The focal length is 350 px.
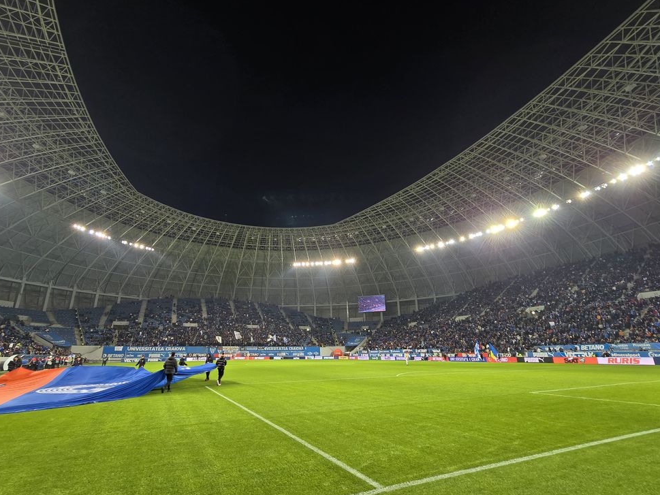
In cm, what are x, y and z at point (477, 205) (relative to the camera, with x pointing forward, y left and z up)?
(4698, -1955, 570)

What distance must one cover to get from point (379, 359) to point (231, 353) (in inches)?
864

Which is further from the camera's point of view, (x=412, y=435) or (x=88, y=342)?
(x=88, y=342)

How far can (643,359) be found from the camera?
28.1m

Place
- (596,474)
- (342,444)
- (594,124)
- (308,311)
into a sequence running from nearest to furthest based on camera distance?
(596,474)
(342,444)
(594,124)
(308,311)

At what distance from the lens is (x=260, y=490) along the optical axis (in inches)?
169

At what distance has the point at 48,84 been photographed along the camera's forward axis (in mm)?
25257

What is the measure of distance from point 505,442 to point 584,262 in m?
50.5

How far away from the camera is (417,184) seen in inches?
1751

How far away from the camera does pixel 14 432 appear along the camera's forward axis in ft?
24.0

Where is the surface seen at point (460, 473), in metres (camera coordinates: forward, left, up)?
(4.88, -1.75, -3.07)

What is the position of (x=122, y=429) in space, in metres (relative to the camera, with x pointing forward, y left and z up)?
(7.57, 4.64, -4.03)

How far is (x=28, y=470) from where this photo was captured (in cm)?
506

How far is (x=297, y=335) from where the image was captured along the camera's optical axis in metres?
64.0

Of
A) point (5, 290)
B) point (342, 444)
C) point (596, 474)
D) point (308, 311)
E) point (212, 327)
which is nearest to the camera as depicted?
point (596, 474)

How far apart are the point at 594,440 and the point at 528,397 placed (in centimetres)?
550

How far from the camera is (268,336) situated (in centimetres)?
5949

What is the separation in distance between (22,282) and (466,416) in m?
57.9

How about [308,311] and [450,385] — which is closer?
[450,385]

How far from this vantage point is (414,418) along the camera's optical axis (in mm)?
8555

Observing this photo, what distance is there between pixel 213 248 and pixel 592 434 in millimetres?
60254

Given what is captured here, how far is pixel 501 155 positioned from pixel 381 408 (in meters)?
35.4

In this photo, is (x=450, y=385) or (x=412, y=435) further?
(x=450, y=385)
